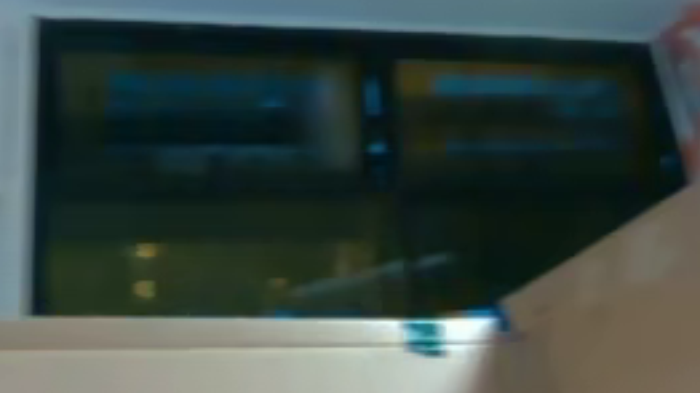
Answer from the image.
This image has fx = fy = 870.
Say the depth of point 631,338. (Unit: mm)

around 859 mm

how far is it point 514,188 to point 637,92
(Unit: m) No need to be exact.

around 0.71 m

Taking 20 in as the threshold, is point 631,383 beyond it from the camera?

yes

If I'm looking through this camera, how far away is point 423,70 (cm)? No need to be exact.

around 310 cm

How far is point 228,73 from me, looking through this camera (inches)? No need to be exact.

around 114 in

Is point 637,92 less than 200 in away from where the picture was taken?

yes

